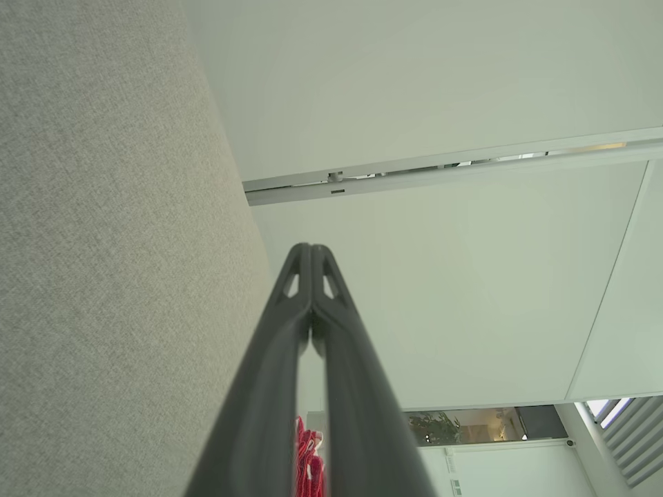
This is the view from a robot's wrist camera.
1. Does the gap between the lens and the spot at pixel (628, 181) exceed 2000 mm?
nope
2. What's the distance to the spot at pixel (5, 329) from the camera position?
about 138 mm
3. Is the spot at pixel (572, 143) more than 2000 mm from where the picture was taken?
nope
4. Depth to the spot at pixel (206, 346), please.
about 315 mm
